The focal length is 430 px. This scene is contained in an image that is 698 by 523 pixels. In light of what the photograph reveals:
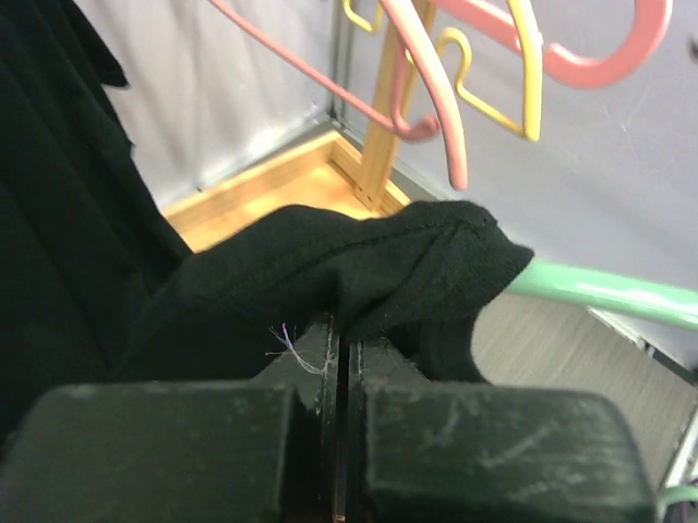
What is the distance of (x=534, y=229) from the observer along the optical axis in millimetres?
672

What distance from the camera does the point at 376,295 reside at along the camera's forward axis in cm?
10.4

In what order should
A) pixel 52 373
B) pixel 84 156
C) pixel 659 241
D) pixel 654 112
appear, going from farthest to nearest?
pixel 659 241, pixel 654 112, pixel 84 156, pixel 52 373

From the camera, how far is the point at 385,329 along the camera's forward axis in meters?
0.104

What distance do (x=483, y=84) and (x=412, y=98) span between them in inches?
5.20

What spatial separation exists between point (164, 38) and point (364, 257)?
20.31 inches

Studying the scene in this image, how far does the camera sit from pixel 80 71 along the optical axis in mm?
359

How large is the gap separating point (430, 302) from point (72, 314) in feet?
1.078

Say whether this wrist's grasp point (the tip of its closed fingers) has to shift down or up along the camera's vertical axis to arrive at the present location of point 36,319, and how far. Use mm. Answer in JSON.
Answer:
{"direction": "down", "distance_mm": 23}

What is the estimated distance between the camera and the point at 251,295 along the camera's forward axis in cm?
11.5

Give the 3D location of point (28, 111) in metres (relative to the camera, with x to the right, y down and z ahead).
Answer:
(-0.218, -0.103, 0.287)

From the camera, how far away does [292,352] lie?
0.097 meters

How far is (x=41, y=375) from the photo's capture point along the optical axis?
0.993ft

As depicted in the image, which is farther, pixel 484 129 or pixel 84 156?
pixel 484 129

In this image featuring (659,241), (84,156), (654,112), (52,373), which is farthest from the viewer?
(659,241)

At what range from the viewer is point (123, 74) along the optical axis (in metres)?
0.433

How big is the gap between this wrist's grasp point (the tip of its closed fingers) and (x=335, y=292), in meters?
0.039

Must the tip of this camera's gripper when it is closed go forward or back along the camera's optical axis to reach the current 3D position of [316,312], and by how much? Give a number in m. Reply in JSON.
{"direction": "back", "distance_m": 0.032}

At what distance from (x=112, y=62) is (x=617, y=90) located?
21.40 inches

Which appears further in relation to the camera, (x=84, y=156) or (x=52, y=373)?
(x=84, y=156)

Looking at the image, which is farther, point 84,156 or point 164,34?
point 164,34

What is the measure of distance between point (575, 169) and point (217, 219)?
0.505 meters

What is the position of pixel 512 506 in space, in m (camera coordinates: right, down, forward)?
(0.011, 0.017, 0.029)

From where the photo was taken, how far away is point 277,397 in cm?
3.6

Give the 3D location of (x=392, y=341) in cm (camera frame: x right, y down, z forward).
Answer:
(1.1, 1.9, 10.7)

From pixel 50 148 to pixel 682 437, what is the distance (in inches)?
28.67

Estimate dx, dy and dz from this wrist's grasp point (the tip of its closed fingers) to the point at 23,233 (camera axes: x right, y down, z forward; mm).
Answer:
(-220, -37, 139)
